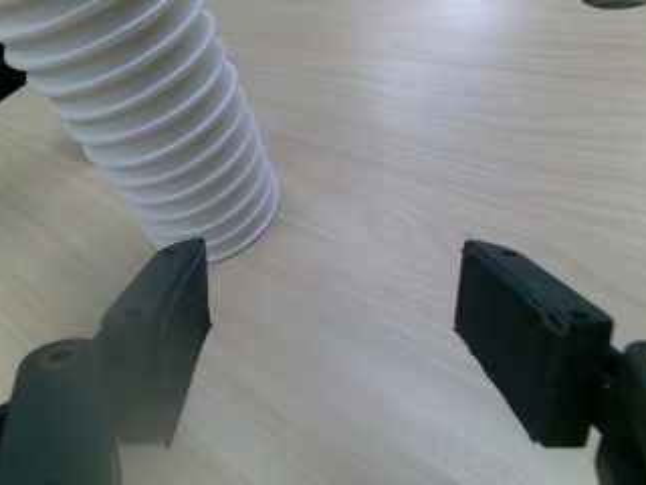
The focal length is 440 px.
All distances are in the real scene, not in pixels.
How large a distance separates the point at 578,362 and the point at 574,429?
13 mm

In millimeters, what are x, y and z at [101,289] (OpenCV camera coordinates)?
(-133, 28, 253)

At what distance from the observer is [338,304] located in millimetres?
214

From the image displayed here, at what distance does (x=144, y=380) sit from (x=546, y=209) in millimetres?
211

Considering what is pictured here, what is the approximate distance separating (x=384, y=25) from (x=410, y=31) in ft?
0.095

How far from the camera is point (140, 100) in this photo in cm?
17.2

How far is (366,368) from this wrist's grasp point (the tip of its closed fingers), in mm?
92

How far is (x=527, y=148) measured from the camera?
0.253 m

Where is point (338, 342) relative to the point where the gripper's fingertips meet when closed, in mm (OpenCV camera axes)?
(5, 37, 88)

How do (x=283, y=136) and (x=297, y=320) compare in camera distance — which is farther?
(x=283, y=136)

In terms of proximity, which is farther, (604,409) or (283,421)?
(283,421)

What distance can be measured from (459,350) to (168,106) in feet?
0.525

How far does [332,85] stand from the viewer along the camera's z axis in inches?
13.34

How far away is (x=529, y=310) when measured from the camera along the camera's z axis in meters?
0.078

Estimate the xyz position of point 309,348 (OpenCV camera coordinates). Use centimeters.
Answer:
(-0.6, 4.9, 20.1)

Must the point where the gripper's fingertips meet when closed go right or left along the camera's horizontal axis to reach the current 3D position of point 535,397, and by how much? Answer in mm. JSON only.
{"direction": "right", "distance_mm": 35}

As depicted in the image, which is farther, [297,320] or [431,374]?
[297,320]

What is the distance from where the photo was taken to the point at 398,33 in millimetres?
368

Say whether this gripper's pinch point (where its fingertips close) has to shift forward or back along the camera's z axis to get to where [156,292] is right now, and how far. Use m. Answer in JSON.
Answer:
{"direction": "back", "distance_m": 0.036}

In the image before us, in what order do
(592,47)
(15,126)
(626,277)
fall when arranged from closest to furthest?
(626,277)
(592,47)
(15,126)

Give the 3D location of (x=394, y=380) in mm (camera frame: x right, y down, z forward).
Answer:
(29, 58, 184)

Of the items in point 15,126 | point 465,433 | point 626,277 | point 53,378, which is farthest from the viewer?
point 15,126

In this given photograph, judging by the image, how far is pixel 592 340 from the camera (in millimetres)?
71

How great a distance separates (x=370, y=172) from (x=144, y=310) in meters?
0.211

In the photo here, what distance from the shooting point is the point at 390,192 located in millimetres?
253

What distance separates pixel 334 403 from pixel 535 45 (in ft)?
0.922

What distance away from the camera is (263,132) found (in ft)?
1.051
